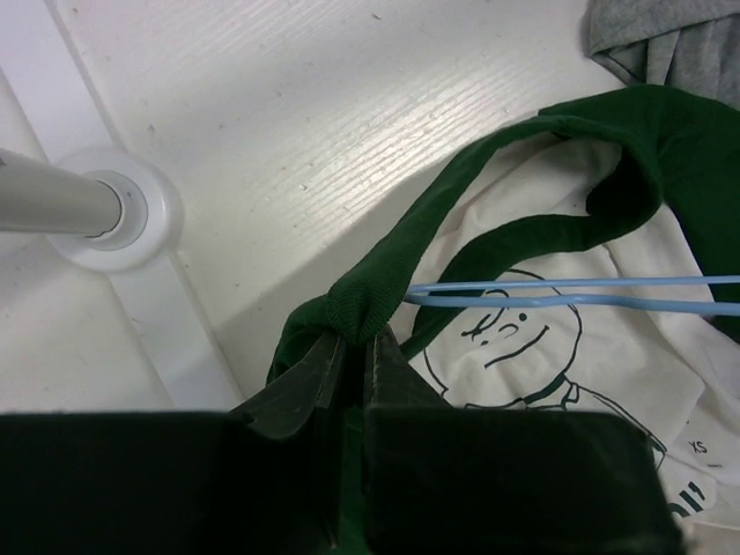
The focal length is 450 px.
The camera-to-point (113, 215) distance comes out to 18cm.
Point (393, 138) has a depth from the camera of 25cm.
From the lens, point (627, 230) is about 24cm away.
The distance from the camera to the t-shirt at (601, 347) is 26cm.
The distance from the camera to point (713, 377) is 26cm.
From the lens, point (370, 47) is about 24cm away.
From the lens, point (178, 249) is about 23cm away.
